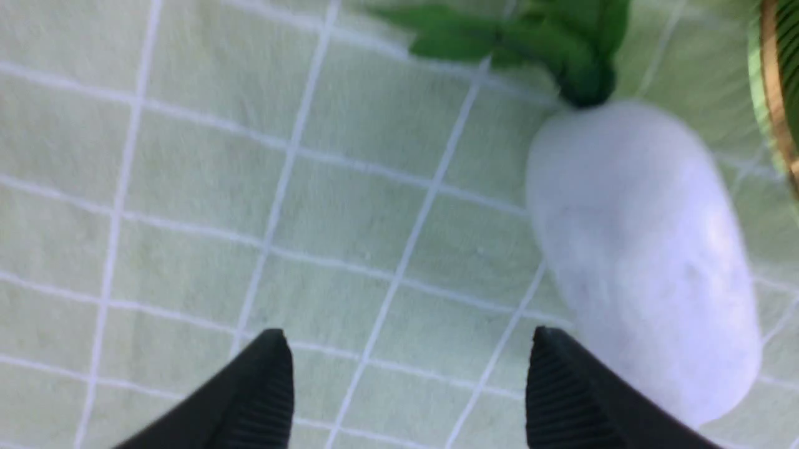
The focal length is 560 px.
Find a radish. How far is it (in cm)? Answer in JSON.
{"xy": [637, 229], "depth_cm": 14.4}
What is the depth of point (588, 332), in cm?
17.4
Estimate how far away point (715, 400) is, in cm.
17.0
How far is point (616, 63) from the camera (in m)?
0.17
